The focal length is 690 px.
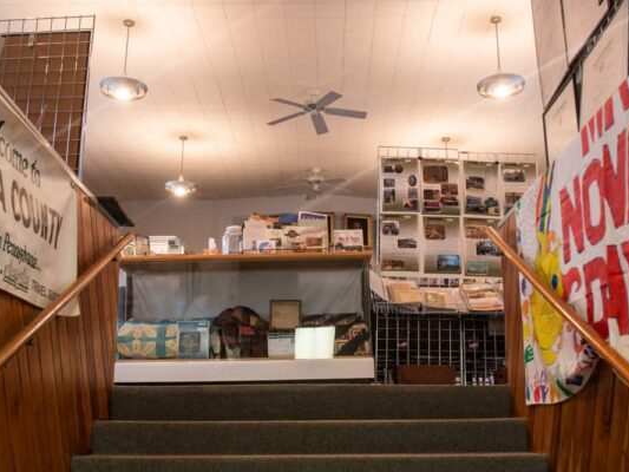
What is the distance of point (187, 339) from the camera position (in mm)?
4774

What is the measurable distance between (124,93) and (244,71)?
1.32 m

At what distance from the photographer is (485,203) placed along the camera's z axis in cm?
778

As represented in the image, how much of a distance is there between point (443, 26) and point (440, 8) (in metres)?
0.30

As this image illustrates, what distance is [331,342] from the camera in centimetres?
469

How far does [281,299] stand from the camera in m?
4.83

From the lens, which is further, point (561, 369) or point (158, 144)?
point (158, 144)

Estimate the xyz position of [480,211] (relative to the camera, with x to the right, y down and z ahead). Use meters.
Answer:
(1.87, -0.27, 7.71)

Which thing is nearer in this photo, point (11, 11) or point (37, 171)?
point (37, 171)

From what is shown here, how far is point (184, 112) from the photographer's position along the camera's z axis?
7900 mm

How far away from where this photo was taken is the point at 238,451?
303cm

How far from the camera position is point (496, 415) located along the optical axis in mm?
3412

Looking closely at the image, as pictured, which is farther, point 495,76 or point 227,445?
point 495,76

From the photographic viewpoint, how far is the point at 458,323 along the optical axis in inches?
212

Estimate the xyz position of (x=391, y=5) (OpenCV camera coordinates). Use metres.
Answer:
(0.64, -1.92, 5.71)

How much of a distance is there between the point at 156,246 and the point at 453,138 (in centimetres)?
430

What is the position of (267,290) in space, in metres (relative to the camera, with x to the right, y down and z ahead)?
(-0.33, 0.39, 4.85)

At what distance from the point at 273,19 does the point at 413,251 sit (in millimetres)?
2895

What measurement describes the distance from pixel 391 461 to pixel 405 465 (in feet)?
0.19

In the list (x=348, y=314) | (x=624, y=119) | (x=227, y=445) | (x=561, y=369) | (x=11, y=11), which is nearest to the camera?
(x=624, y=119)

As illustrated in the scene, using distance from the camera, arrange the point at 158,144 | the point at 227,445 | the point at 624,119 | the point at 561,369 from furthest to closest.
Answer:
the point at 158,144, the point at 227,445, the point at 561,369, the point at 624,119

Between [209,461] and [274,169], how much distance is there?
7579 millimetres

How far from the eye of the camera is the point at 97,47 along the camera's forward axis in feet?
21.0
